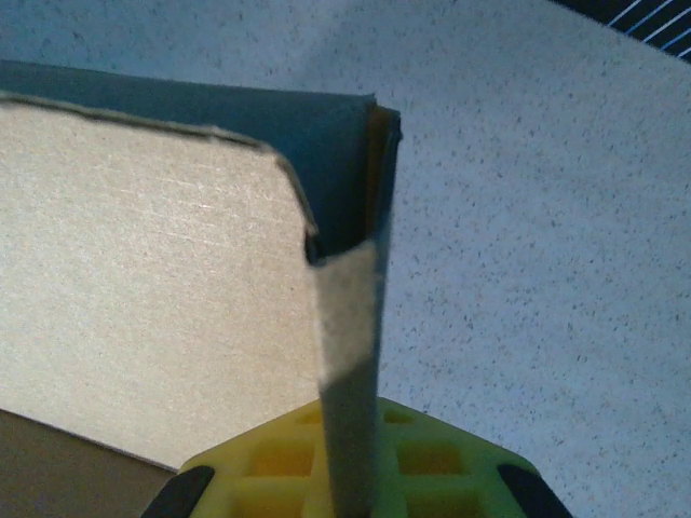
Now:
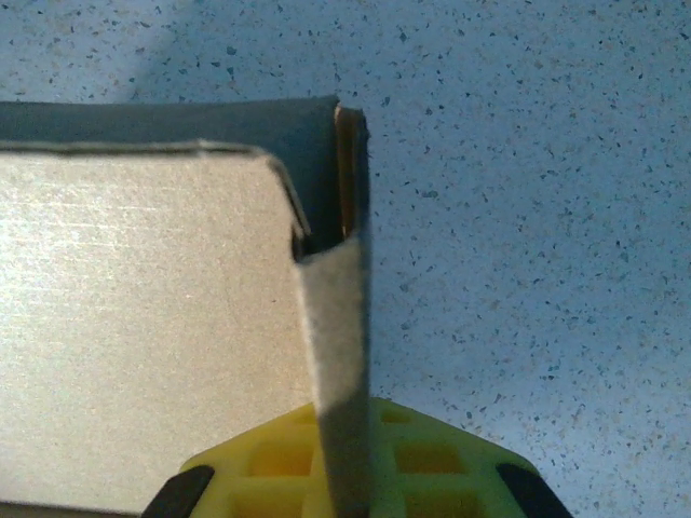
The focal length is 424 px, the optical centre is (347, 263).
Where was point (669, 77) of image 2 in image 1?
[492, 203]
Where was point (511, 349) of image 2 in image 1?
[397, 395]
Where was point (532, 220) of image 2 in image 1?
[406, 307]
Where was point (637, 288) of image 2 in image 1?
[480, 346]
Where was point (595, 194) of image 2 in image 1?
[448, 285]
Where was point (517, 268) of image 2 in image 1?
[398, 340]
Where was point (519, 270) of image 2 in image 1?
[399, 341]
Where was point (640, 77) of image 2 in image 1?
[473, 204]
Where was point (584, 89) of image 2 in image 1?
[437, 215]
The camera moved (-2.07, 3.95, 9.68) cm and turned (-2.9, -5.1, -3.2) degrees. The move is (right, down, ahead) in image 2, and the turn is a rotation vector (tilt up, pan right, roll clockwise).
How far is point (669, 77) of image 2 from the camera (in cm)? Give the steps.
In image 1: (492, 203)
Lens distortion: small
With the camera's turn undone = (492, 203) rotated by (2.9, 5.1, 3.2) degrees = (541, 188)
Shift in x = 541 - 669 = -128 px
Pixels from centre = 541 - 347 = 194 px
Depth = (focal length * move right - pixels from centre * move ahead) / shift = (424 * (-2.07) - 194 * 9.68) / (-128) = (-877.68 - 1877.92) / (-128) = -2755.6 / (-128) = 21.5 cm
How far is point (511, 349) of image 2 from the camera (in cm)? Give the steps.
In image 1: (397, 395)
Lens distortion: small
With the camera's turn undone = (397, 395) rotated by (2.9, 5.1, 3.2) degrees = (428, 377)
Shift in x = 428 - 511 = -83 px
Pixels from centre = 428 - 347 = 81 px
Depth = (focal length * move right - pixels from centre * move ahead) / shift = (424 * (-2.07) - 81 * 9.68) / (-83) = (-877.68 - 784.08) / (-83) = -1661.76 / (-83) = 20.0 cm
